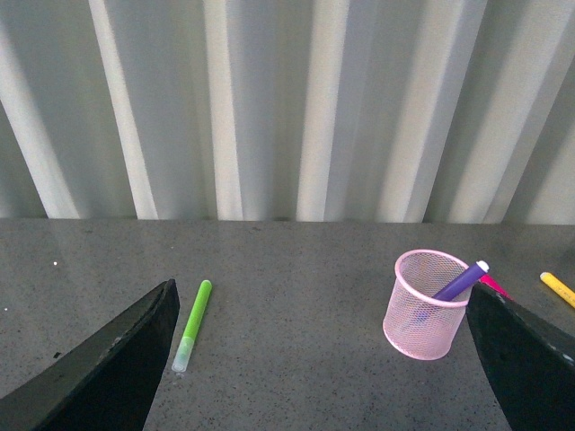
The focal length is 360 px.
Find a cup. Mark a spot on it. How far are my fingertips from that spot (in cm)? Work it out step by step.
Where the fingertips would meet: pixel (318, 296), depth ≈ 10.2 cm
Cup: pixel (420, 322), depth ≈ 38.2 cm
Ahead = object depth − fingertip depth = 38.2 − 10.2 = 28.0 cm
Right of the fingertips ≈ 13.3 cm
Down from the fingertips ≈ 8.8 cm
Distance = √(ahead² + right² + down²) = √(28.0² + 13.3² + 8.8²) = 32.2 cm
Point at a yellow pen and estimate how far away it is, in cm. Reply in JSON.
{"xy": [548, 277], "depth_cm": 54.1}
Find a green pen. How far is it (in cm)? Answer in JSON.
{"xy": [186, 345], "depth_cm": 40.1}
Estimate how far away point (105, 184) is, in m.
0.65
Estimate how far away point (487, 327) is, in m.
0.09
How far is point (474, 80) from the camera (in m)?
0.58
